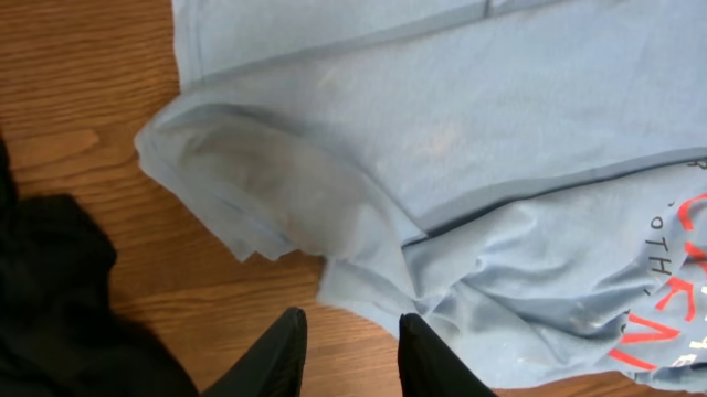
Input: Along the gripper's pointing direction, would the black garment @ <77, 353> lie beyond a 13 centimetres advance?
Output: No.
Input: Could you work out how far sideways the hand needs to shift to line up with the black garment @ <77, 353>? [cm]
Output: left by 18.2
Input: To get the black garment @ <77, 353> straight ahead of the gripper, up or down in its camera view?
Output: down
